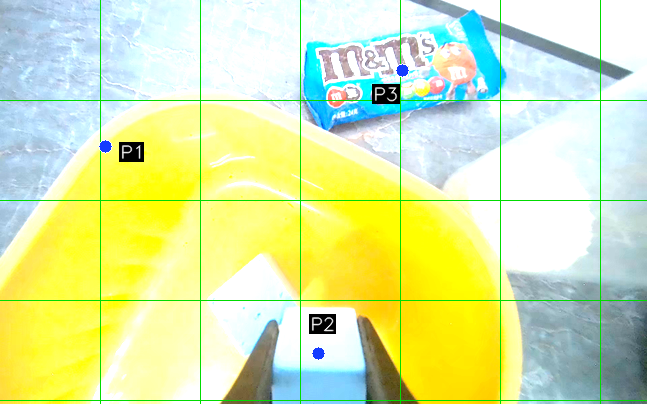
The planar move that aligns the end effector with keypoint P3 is 6 centimeters to the right and 9 centimeters up.
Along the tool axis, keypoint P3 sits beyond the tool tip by 11 centimeters.
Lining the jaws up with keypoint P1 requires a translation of 8 centimeters to the left and 7 centimeters up.
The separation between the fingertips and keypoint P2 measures 2 centimeters.
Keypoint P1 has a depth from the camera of 8 centimeters.
